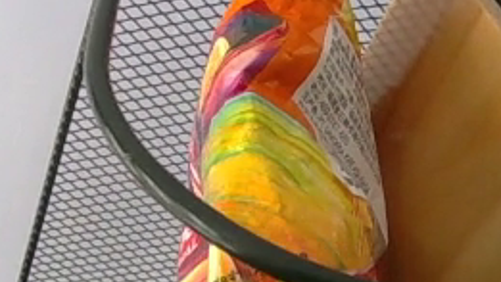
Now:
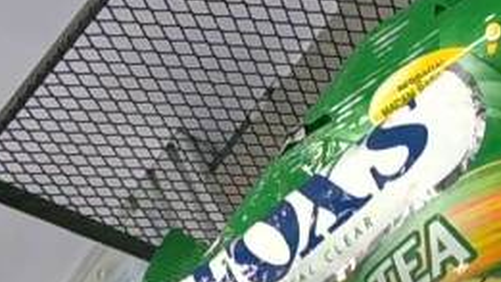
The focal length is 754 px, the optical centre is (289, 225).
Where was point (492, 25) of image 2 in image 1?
out of view
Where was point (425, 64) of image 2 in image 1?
out of view
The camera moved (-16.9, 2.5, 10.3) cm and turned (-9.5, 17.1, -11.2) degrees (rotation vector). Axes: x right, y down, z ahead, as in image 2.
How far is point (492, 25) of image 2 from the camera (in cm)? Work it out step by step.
In image 1: out of view, so can't triangulate
Depth: about 14.9 cm
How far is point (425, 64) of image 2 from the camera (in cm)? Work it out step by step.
In image 1: out of view, so can't triangulate
Depth: about 15.6 cm
